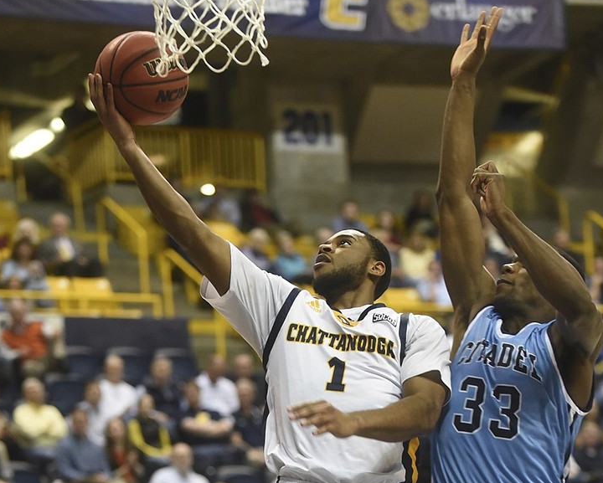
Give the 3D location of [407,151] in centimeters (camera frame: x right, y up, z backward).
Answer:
(166, 140, -2024)

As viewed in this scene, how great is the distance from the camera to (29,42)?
56.0 ft

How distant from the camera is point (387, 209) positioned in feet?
65.3

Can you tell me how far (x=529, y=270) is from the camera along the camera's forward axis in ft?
15.4

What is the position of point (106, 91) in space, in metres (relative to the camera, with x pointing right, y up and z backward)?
(-0.70, 0.54, -4.64)

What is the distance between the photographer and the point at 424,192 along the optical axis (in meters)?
18.3

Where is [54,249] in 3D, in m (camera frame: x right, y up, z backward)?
(-2.70, -0.08, -14.21)

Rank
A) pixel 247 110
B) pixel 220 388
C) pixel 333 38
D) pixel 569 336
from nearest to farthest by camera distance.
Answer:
pixel 569 336 → pixel 220 388 → pixel 333 38 → pixel 247 110

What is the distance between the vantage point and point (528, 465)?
4.88 meters

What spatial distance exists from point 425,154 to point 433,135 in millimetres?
397

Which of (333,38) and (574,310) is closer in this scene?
(574,310)

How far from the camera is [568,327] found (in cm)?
470

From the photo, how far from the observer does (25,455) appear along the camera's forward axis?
10769mm

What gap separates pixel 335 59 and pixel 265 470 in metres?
8.48

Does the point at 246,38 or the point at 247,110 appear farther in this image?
the point at 247,110

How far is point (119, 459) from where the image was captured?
1092 centimetres

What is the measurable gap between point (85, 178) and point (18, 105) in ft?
7.85

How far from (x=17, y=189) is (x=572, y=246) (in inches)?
316

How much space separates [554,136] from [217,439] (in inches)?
430

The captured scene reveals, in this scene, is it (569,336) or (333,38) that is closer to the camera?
(569,336)

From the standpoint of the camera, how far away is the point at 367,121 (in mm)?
19749

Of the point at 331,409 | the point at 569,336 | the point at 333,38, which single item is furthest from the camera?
the point at 333,38

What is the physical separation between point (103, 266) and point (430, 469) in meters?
11.5
